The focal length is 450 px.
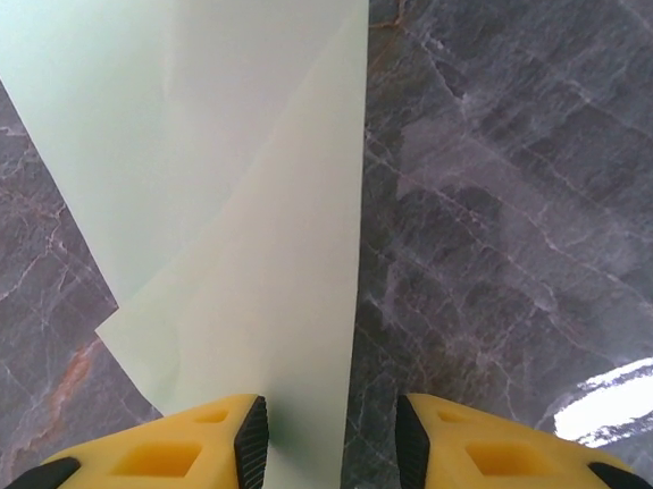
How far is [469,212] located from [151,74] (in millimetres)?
85

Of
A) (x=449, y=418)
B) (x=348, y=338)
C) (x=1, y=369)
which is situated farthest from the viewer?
(x=1, y=369)

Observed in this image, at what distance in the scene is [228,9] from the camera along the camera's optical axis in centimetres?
10.8

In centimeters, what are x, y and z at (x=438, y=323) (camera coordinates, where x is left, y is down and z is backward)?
(-2.5, 1.8, -9.8)

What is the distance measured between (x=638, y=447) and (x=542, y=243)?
0.149 feet

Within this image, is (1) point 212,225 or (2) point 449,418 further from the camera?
(1) point 212,225

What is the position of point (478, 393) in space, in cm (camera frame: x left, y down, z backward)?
(-3.3, 3.2, -9.7)

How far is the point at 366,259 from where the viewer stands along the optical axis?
10.2 centimetres

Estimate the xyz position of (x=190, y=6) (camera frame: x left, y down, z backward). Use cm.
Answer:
(3.4, -5.9, -11.1)

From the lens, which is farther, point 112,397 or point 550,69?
point 112,397

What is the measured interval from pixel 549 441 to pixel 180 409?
0.085 meters

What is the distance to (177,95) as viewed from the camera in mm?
112

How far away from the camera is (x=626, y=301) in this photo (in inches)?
3.55

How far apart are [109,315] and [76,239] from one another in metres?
0.022

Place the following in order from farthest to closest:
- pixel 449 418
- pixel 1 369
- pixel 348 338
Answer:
1. pixel 1 369
2. pixel 348 338
3. pixel 449 418

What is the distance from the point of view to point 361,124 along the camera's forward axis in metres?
0.102

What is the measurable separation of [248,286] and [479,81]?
0.070m

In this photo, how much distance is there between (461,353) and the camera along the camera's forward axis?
9.7 centimetres

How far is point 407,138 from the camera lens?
3.92 inches

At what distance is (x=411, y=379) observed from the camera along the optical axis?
0.100 m

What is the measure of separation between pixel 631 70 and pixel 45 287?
0.491 feet

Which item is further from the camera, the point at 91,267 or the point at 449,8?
the point at 91,267

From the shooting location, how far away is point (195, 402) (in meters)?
0.111
